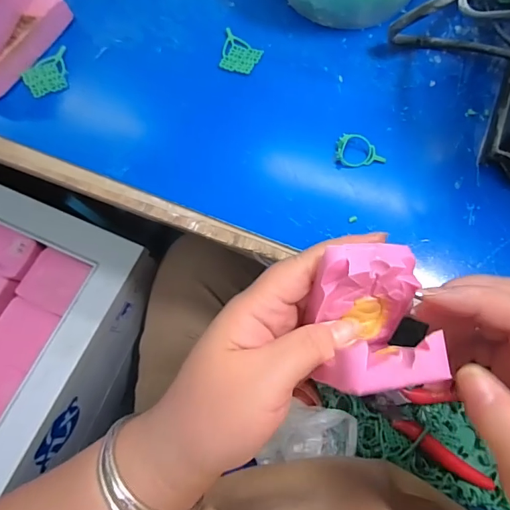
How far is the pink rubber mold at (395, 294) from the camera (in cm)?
18.8
